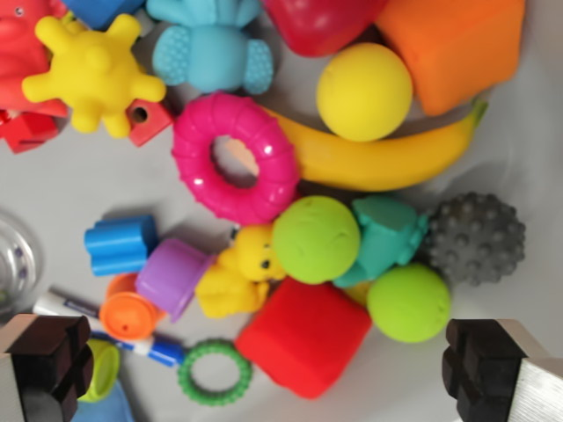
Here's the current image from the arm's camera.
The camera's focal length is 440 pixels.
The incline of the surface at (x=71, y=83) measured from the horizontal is 20 deg.
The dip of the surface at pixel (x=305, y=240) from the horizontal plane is 25 deg.
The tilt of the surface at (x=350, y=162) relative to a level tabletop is 7 deg.
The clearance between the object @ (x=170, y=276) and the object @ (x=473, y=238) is 154 mm.
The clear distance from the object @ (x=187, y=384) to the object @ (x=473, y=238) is 173 mm.
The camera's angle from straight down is 17 deg.
